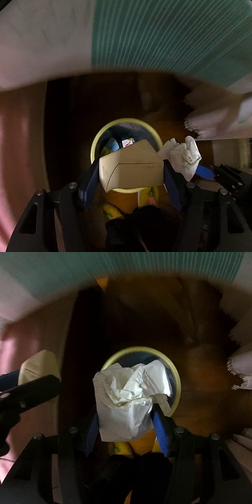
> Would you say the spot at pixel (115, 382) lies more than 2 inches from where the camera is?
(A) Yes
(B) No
(A)
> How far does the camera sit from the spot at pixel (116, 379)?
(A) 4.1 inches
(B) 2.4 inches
(A)
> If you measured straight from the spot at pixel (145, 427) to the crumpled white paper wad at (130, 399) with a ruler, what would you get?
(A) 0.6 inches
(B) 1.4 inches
(B)
